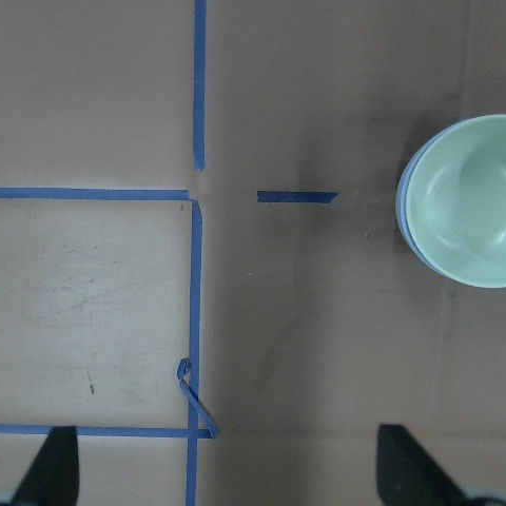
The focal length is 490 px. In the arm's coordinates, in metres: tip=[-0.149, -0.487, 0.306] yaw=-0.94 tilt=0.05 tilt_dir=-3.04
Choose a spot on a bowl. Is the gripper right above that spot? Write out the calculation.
Bowl: pixel (462, 187)
Spot straight below the gripper: (214, 266)
Error right in the image ≈ 0.225 m
Error up in the image ≈ 0.073 m
Image right, in the arm's axes = (cos(yaw), sin(yaw)) = (cos(-0.94), sin(-0.94)) = (0.590, -0.808)
Image up, in the arm's axes = (-sin(yaw), cos(yaw)) = (0.808, 0.590)
Move = error right × image right + error up × image up = 0.225 × (0.590, -0.808) + 0.073 × (0.808, 0.590) = (0.192, -0.139) m
Target = tip + move = (-0.149, -0.487) + (0.192, -0.139) = (0.043, -0.626) m
Distance to move = √(0.192² + (-0.139)²) = 0.237 m
Lined up (within 0.02 m)? 0.237 ≥ 0.02, so no
